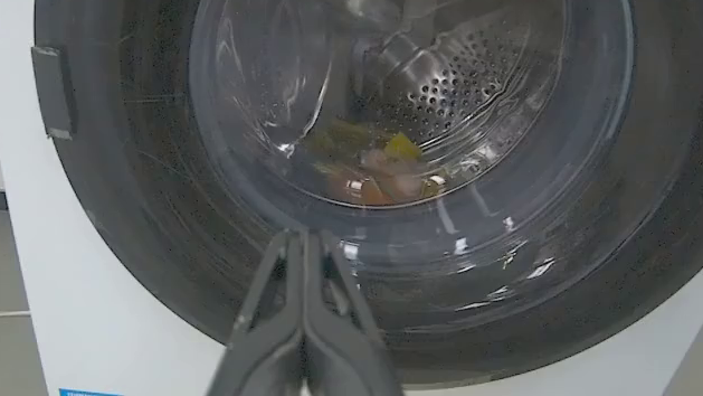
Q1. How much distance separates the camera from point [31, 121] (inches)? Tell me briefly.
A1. Close to 15.5 inches.

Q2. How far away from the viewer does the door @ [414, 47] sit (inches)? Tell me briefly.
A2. 16.4 inches, roughly.

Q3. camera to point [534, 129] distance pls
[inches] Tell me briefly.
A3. Close to 17.4 inches.

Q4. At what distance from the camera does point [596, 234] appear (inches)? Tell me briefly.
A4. 16.2 inches, roughly.

